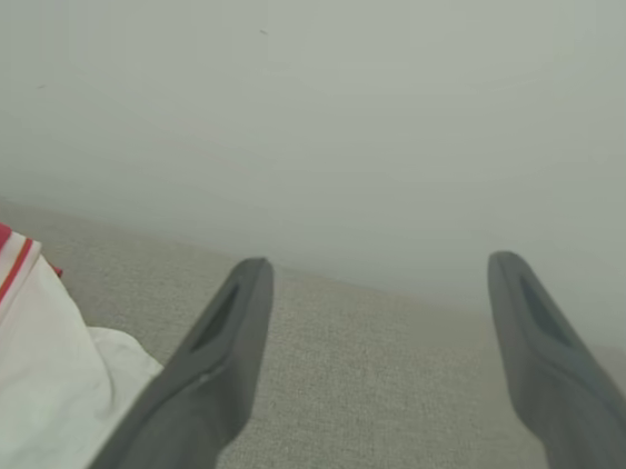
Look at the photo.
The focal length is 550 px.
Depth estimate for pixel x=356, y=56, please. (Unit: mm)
It's roughly 554 mm from the lens.

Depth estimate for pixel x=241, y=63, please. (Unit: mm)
It's roughly 570 mm from the lens.

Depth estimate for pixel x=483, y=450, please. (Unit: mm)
It's roughly 320 mm from the lens.

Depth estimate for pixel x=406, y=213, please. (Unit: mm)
It's roughly 622 mm from the lens.

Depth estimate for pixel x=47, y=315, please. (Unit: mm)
It's roughly 314 mm from the lens.

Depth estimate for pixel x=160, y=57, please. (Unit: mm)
It's roughly 576 mm from the lens.

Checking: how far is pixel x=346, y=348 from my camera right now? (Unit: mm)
Around 386 mm.

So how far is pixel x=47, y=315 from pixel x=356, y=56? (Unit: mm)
That's roughly 376 mm.

